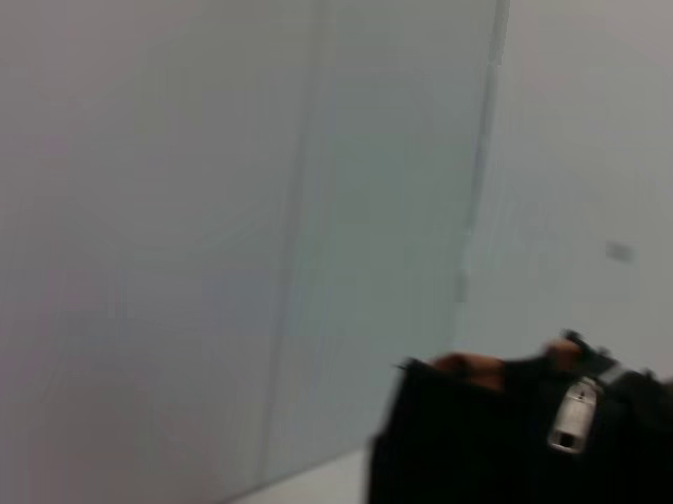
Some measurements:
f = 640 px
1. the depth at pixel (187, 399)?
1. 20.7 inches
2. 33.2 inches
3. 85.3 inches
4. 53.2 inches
1. 20.7 inches
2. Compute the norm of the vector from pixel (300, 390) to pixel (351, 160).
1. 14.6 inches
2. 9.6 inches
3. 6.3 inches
2. 9.6 inches
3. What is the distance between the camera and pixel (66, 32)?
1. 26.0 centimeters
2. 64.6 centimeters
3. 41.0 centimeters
3. 41.0 centimeters
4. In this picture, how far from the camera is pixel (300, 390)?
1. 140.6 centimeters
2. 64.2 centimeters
2. 64.2 centimeters
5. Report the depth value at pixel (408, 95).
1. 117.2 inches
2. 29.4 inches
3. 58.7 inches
2. 29.4 inches
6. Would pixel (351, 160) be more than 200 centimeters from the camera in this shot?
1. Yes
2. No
2. No
